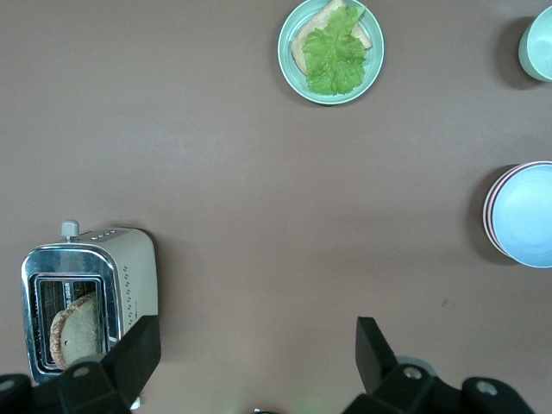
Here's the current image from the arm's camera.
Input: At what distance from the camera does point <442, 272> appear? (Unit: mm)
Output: 690
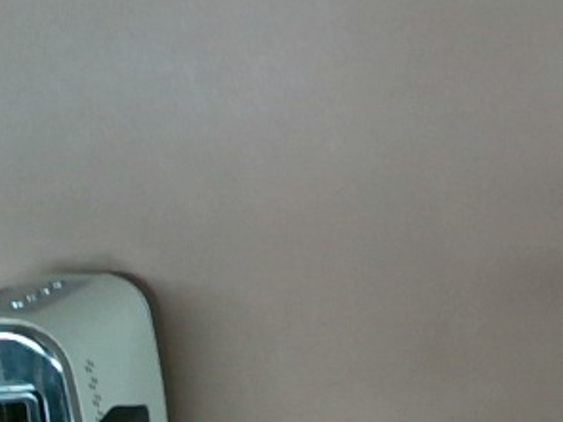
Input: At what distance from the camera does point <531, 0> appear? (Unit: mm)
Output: 624
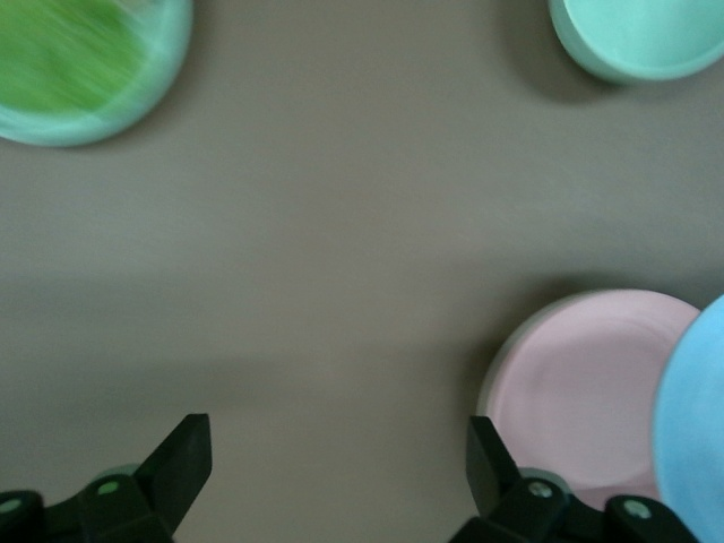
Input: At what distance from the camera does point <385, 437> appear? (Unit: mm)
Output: 345
